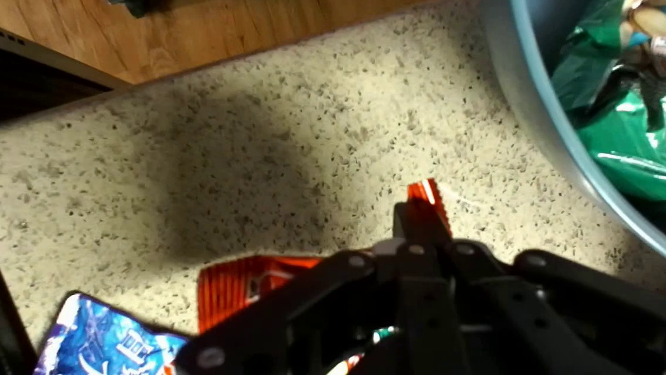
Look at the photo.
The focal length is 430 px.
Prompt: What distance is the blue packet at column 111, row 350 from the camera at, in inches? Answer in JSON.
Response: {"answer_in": 9.8}

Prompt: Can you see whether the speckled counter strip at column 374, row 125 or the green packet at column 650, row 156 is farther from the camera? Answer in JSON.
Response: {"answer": "speckled counter strip"}

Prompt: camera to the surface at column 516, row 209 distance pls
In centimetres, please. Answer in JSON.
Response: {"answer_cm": 28.3}

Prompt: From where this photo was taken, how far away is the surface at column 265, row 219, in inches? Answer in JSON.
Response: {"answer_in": 10.5}

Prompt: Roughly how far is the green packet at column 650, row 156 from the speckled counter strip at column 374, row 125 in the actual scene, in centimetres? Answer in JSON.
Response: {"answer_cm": 14.2}

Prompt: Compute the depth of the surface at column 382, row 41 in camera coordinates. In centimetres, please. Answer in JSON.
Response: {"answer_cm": 26.5}

